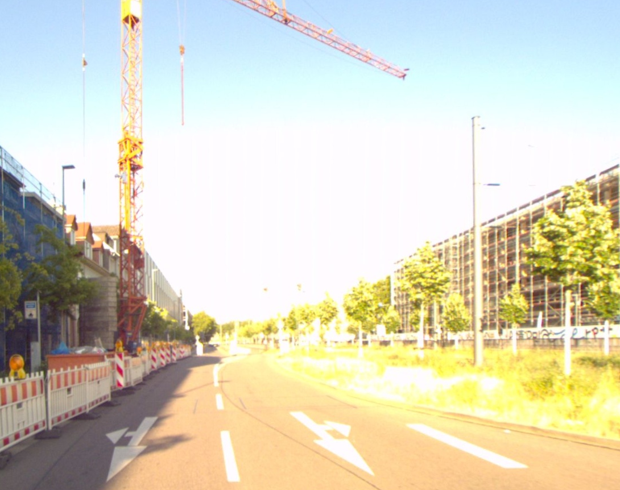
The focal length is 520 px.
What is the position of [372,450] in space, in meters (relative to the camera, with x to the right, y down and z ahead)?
(0.85, 2.96, 7.50)

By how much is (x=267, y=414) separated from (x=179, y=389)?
6.45 meters

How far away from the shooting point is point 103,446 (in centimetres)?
738

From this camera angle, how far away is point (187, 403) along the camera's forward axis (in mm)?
12693

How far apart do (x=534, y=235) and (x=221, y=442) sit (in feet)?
38.9

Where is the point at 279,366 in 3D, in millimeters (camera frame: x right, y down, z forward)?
(-1837, 6752, 28633)

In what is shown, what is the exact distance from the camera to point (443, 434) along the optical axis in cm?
879

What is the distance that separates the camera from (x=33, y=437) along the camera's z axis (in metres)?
6.99

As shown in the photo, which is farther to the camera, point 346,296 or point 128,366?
point 346,296

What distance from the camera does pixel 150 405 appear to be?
40.6 feet

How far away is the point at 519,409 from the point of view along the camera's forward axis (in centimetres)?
1018

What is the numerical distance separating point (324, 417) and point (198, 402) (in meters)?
4.14

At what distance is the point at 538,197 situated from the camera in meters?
81.1

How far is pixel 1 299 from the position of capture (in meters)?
13.1

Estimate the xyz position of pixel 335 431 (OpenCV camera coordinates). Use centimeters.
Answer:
(40, 326, 901)

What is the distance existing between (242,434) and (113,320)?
20089 millimetres

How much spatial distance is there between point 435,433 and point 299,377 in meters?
11.4

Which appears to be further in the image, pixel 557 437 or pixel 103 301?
pixel 103 301

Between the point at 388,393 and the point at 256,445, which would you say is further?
the point at 388,393

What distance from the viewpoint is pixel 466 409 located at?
34.9 ft

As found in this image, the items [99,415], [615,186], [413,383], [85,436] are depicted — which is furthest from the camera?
[615,186]

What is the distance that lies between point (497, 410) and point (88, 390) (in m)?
7.76

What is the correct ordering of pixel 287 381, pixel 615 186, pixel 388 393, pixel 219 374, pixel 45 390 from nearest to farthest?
pixel 45 390 → pixel 388 393 → pixel 287 381 → pixel 219 374 → pixel 615 186
